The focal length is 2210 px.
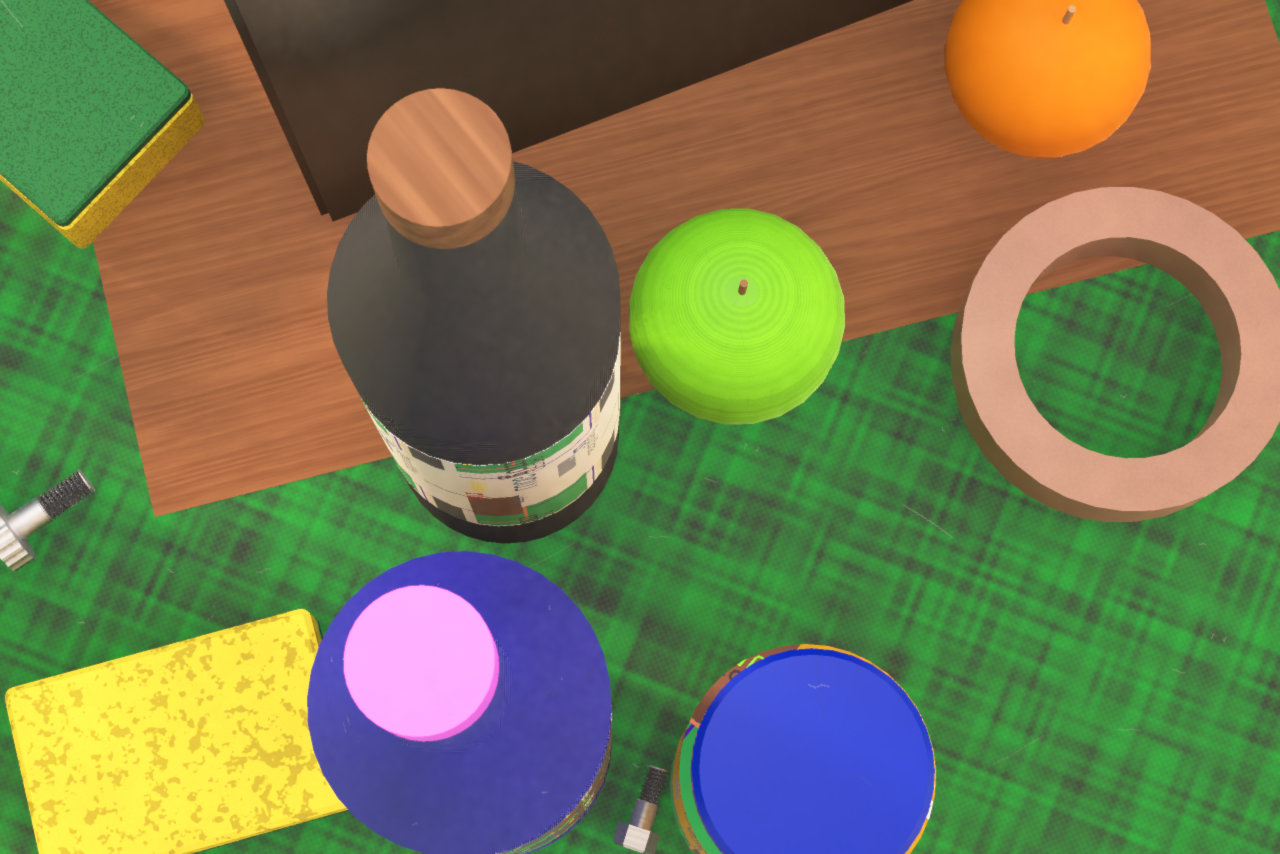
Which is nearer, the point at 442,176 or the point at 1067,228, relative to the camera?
the point at 442,176

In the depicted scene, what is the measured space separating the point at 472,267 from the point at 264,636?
26.1 centimetres

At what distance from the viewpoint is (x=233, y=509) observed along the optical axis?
748 millimetres

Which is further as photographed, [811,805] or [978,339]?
[978,339]

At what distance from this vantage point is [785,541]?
748 millimetres

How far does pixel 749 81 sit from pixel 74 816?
338mm

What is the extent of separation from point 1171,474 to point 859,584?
0.359 ft

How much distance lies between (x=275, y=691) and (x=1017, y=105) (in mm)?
308

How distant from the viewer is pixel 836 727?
604 mm

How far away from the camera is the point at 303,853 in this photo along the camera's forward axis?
72.6 centimetres

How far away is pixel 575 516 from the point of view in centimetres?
74.1

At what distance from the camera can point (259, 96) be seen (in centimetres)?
77.6

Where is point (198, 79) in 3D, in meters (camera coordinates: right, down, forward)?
(-0.155, -0.122, 0.777)

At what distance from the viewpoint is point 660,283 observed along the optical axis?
70.6 cm

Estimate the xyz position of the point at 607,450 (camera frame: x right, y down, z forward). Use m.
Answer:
(-0.010, 0.007, 0.696)

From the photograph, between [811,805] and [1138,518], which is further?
[1138,518]

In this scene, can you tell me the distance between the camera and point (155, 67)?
0.743 m
